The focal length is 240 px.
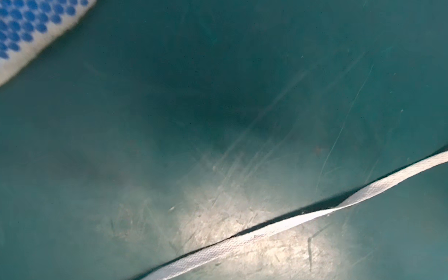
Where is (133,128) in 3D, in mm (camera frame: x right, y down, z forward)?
(-48, -5, 146)

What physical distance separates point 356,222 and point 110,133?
0.169m

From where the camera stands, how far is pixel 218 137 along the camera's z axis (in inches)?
5.83

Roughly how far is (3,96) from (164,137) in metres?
0.073

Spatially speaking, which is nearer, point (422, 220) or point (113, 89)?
point (113, 89)

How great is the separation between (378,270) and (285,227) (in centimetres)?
9.5

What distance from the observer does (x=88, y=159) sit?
14.7 cm

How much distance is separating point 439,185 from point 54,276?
27.1 cm

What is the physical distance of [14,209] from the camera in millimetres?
149

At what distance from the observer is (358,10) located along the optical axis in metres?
0.142

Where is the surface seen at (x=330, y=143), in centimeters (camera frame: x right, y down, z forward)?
(7.0, 0.3, 15.2)

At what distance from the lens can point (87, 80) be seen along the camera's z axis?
0.462 feet

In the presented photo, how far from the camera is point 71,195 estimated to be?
0.491ft

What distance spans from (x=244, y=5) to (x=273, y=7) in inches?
0.63

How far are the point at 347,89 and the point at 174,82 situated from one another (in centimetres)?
10.5

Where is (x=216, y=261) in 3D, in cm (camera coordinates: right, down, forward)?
(-0.4, 7.6, 15.9)

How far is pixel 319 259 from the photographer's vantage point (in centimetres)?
16.5

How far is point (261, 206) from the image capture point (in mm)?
156

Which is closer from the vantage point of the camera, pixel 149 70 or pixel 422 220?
pixel 149 70

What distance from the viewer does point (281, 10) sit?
5.52 inches

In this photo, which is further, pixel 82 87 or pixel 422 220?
pixel 422 220
